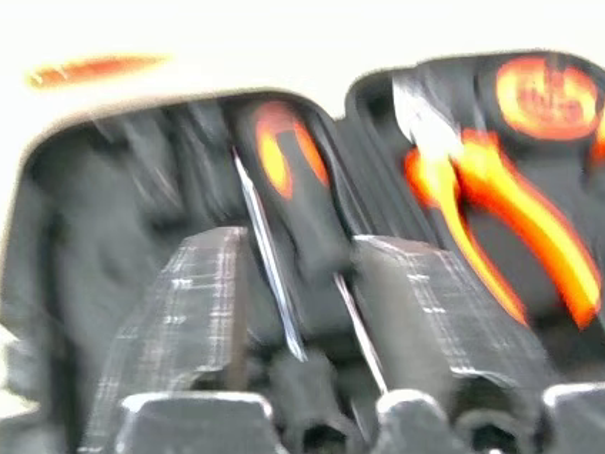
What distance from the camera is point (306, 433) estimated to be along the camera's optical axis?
0.203 feet

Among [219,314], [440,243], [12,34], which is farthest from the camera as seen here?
[12,34]

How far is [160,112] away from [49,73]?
0.099m

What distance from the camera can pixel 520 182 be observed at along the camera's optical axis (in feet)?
0.788

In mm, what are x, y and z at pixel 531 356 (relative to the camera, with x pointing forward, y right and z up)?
(69, 27, -15)

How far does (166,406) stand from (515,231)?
0.198m

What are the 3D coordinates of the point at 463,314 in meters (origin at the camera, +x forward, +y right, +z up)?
(0.072, 0.020, -0.011)

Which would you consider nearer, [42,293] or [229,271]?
[229,271]

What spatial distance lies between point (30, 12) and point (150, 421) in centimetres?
37.3

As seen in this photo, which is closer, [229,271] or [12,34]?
[229,271]

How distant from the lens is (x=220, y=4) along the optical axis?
14.27 inches

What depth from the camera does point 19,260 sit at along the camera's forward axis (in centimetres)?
19.9

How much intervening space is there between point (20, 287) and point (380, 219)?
0.133 meters

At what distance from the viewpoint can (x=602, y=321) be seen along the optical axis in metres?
0.200

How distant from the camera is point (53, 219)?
8.70 inches

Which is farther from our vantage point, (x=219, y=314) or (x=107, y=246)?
(x=107, y=246)

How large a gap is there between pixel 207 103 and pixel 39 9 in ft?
0.582

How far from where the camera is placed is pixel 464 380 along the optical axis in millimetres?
66

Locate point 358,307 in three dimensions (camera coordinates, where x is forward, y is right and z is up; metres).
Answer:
(0.201, 0.020, -0.028)

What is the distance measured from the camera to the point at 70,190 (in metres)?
0.235

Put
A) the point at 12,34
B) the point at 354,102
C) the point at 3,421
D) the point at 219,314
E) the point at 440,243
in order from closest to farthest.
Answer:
1. the point at 219,314
2. the point at 3,421
3. the point at 440,243
4. the point at 354,102
5. the point at 12,34

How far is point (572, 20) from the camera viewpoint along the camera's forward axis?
0.360 m
